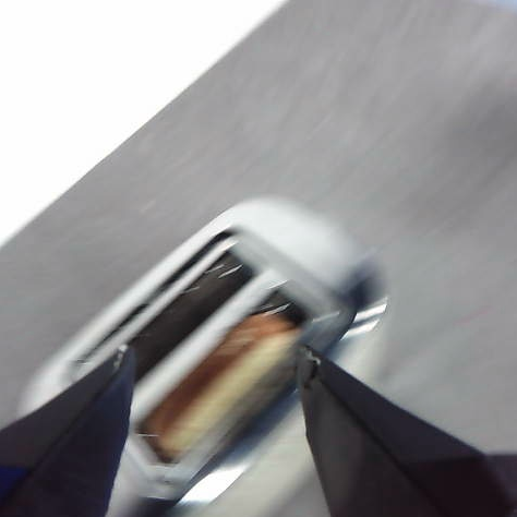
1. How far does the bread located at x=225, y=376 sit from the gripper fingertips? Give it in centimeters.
14.1 centimeters
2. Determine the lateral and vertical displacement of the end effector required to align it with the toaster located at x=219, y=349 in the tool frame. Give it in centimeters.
0.2 centimeters right / 7.0 centimeters down
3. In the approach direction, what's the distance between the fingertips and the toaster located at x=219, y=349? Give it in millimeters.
125 millimeters
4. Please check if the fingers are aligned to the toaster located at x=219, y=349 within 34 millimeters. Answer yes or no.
No
